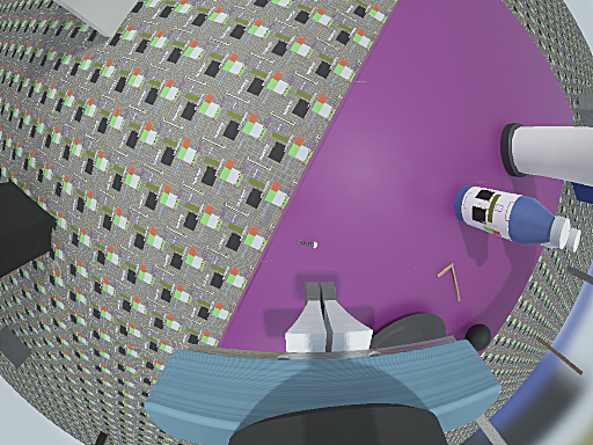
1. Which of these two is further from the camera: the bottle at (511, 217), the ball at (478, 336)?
the ball
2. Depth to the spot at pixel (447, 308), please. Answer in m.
about 0.314 meters
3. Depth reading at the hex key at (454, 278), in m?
about 0.295 meters
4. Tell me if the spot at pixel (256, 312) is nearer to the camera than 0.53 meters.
yes
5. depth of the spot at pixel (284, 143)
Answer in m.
about 0.804 meters
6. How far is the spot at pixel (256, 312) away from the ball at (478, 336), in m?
about 0.383 meters
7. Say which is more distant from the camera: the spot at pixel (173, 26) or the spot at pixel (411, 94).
the spot at pixel (173, 26)
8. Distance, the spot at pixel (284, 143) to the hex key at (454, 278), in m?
about 0.685 meters
